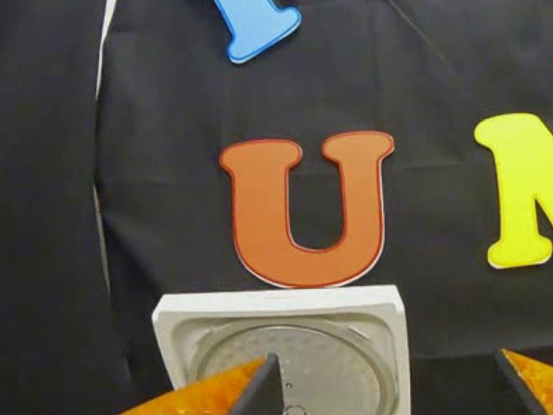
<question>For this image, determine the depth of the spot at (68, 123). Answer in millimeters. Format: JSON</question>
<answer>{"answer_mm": 774}</answer>
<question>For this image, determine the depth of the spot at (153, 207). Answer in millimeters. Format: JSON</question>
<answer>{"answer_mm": 819}</answer>
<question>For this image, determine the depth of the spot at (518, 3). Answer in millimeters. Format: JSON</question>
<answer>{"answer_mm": 635}</answer>
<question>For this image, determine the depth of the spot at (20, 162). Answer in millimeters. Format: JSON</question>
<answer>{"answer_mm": 687}</answer>
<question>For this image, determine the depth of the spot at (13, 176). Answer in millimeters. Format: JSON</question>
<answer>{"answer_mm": 675}</answer>
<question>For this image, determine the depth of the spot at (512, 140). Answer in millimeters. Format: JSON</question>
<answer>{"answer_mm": 639}</answer>
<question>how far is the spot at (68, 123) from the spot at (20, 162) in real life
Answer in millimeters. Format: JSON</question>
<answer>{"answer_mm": 135}</answer>
